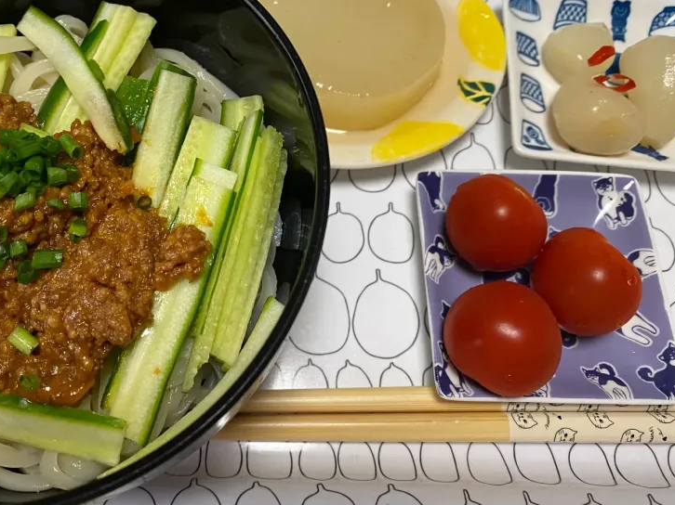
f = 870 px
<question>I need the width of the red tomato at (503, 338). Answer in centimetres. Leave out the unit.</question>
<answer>3.7</answer>
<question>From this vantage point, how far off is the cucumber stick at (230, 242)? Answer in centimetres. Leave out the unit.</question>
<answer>22.7</answer>
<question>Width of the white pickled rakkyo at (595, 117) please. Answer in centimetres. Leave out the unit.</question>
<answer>2.5</answer>
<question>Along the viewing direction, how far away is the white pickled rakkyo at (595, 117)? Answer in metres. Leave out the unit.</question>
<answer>0.301</answer>
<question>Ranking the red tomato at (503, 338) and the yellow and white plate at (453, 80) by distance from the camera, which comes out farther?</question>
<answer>yellow and white plate</answer>
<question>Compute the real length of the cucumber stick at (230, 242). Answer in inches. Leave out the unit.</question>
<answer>2.9</answer>
